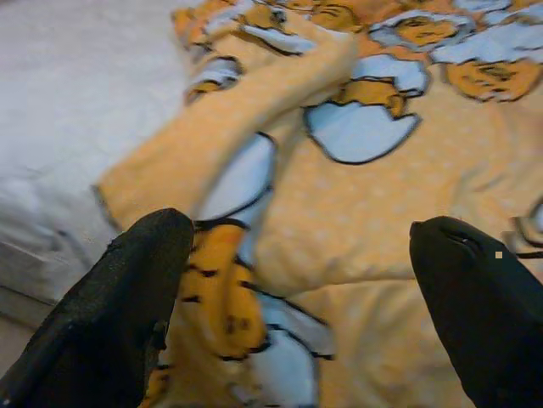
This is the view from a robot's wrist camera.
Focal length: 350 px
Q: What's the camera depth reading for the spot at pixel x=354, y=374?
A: Close to 301 mm.
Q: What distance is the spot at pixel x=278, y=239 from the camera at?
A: Its depth is about 317 mm.
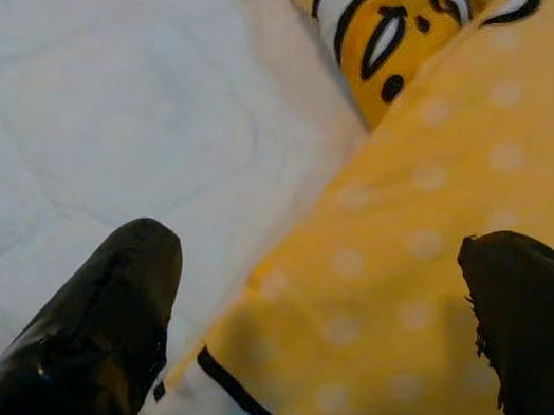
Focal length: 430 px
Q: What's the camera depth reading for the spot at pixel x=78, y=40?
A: Close to 236 mm.
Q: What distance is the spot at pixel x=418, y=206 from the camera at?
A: Its depth is about 153 mm.
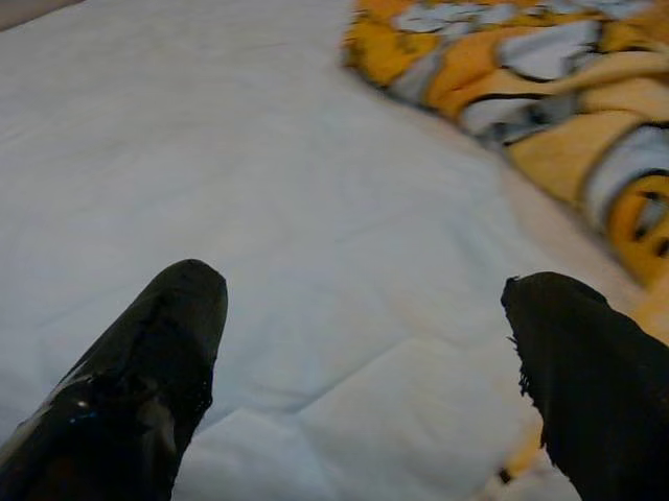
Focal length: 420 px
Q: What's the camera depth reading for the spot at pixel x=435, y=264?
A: Close to 291 mm.
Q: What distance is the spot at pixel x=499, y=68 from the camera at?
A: Its depth is about 369 mm.
